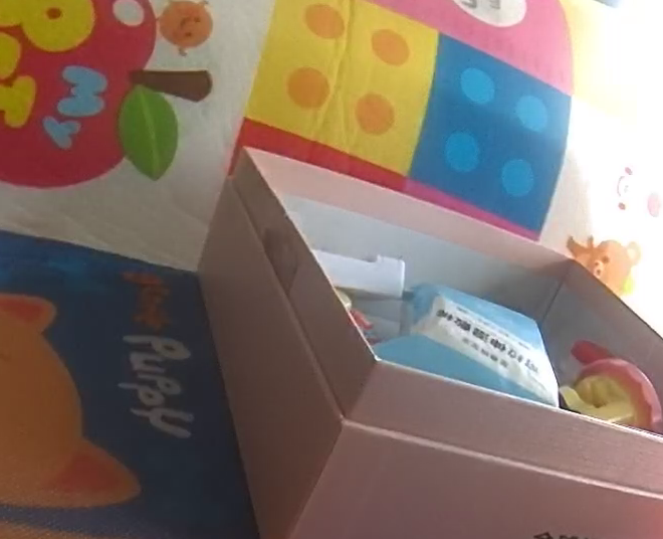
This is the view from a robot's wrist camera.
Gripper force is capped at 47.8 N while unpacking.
For this image, determine the depth of point <129, 250>. Tell me briefly. The z-distance from the camera to point <129, 250> is 363 mm.
Next, the distance between point <448, 19> and the blue packet at <480, 351>. Answer in a sentence. The 3D distance between point <448, 19> and the blue packet at <480, 351> comes to 253 mm.
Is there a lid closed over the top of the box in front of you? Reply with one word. No
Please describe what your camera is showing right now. An open pink box sits on a brightly printed mat with cartoon animals, an apple and coloured blocks. Inside the box are a blue and white packet, a white object and a pink and yellow item. Bright light washes out the right side of the view.
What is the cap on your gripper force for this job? 47.8 N
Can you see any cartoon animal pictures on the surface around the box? Yes, there are cartoon animals printed on the mat, including a bear.
How far away from the viewer does the blue packet at <480, 351> sit? Answer in a sentence. In this image, the depth of the blue packet at <480, 351> is roughly 286 mm.
From where this photo was taken, how far away is the open pink box at <495, 507>? Answer in a sentence. The range from the camera to the open pink box at <495, 507> is 197 mm.
